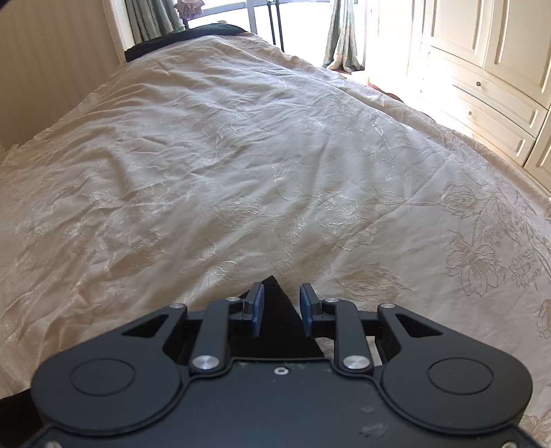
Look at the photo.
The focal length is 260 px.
The spot at pixel (228, 77) lies at roughly 61.1 cm from the camera.
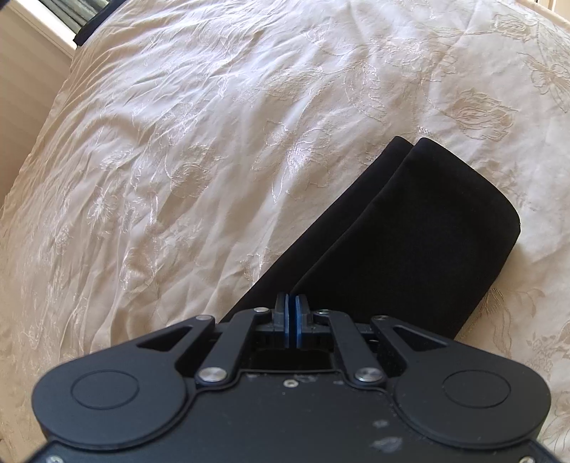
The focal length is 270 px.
The spot at pixel (207, 222) lies at roughly 20.7 cm from the camera.
